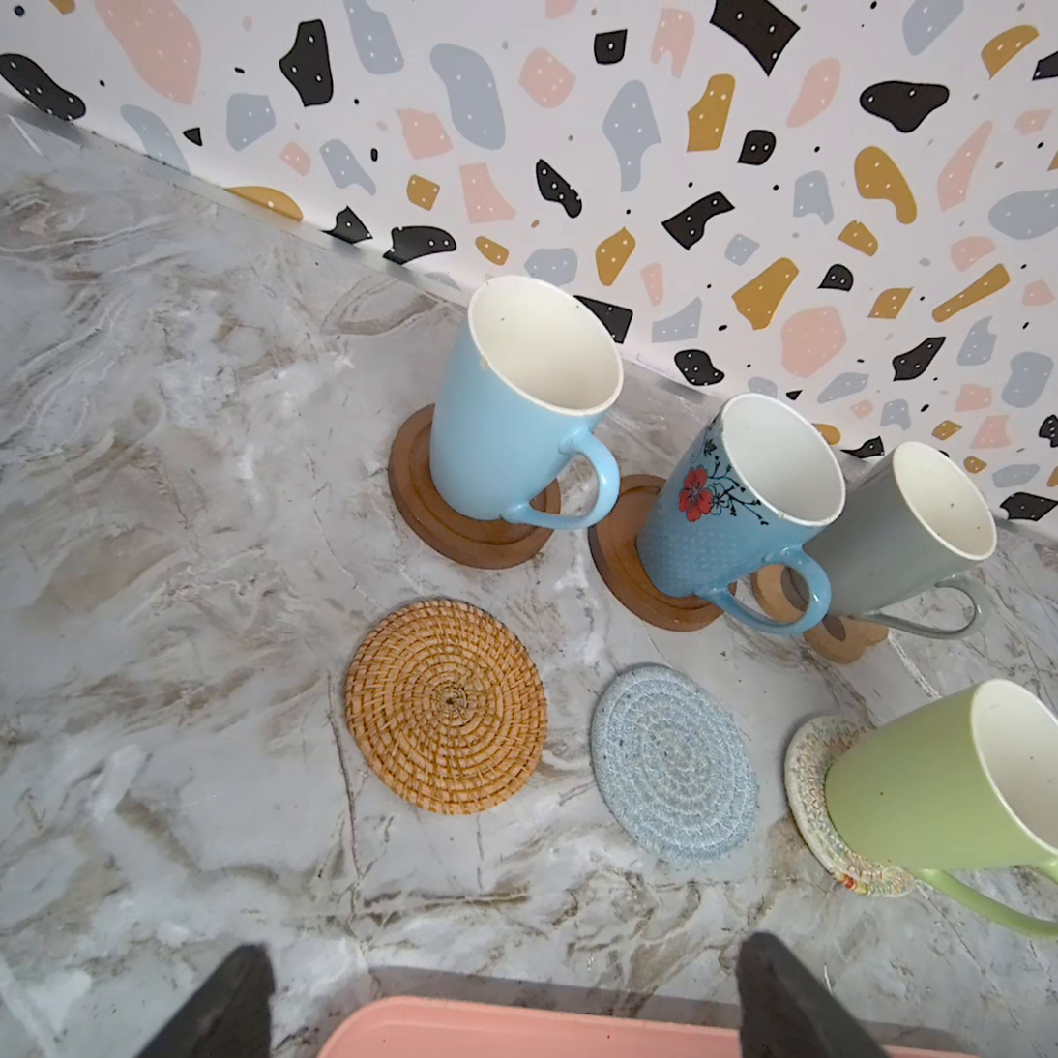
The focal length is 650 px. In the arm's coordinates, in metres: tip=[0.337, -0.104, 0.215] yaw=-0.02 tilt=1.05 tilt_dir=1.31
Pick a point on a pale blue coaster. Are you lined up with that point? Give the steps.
Pale blue coaster: pixel (671, 767)
Spot straight below the gripper: (300, 1017)
Error right in the picture ≈ 0.186 m
Error up in the picture ≈ 0.112 m
Picture right, in the arm's axes = (cos(yaw), sin(yaw)) = (cos(-0.02), sin(-0.02)) = (1.000, -0.020)
Picture up, in the arm's axes = (-sin(yaw), cos(yaw)) = (0.020, 1.000)
Move = error right · picture right + error up · picture up = 0.186 · (1.000, -0.020) + 0.112 · (0.020, 1.000) = (0.188, 0.108) m
Target = tip + move = (0.337, -0.104) + (0.188, 0.108) = (0.525, 0.004) m
Distance to move = √(0.188² + 0.108²) = 0.217 m
Lined up (within 0.02 m)? 0.217 ≥ 0.02, so no
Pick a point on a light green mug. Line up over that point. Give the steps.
Light green mug: pixel (961, 787)
Spot straight below the gripper: (300, 1017)
Error right in the picture ≈ 0.285 m
Error up in the picture ≈ 0.086 m
Picture right, in the arm's axes = (cos(yaw), sin(yaw)) = (cos(-0.02), sin(-0.02)) = (1.000, -0.020)
Picture up, in the arm's axes = (-sin(yaw), cos(yaw)) = (0.020, 1.000)
Move = error right · picture right + error up · picture up = 0.285 · (1.000, -0.020) + 0.086 · (0.020, 1.000) = (0.287, 0.080) m
Target = tip + move = (0.337, -0.104) + (0.287, 0.080) = (0.624, -0.024) m
Distance to move = √(0.287² + 0.080²) = 0.298 m
Lined up before moving (within 0.02 m)? 0.298 ≥ 0.02, so no
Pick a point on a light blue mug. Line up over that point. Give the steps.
Light blue mug: pixel (536, 368)
Spot straight below the gripper: (300, 1017)
Error right in the picture ≈ 0.073 m
Error up in the picture ≈ 0.285 m
Picture right, in the arm's axes = (cos(yaw), sin(yaw)) = (cos(-0.02), sin(-0.02)) = (1.000, -0.020)
Picture up, in the arm's axes = (-sin(yaw), cos(yaw)) = (0.020, 1.000)
Move = error right · picture right + error up · picture up = 0.073 · (1.000, -0.020) + 0.285 · (0.020, 1.000) = (0.079, 0.284) m
Target = tip + move = (0.337, -0.104) + (0.079, 0.284) = (0.416, 0.180) m
Distance to move = √(0.079² + 0.284²) = 0.295 m
Lined up before moving (within 0.02 m)? 0.295 ≥ 0.02, so no
